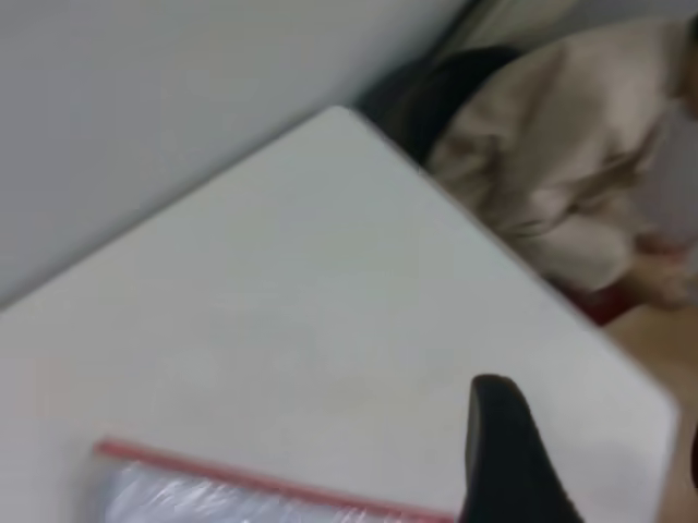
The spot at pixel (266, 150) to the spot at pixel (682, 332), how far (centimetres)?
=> approx. 164.2 cm
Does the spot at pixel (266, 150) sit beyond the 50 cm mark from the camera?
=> yes
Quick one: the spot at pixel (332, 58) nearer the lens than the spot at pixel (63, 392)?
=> no
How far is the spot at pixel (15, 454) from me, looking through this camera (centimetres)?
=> approx. 46.8 cm
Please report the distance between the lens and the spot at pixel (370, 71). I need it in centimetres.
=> approx. 92.8 cm
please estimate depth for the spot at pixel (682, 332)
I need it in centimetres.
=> approx. 199.1 cm
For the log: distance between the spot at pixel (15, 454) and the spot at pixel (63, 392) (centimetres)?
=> approx. 5.7 cm
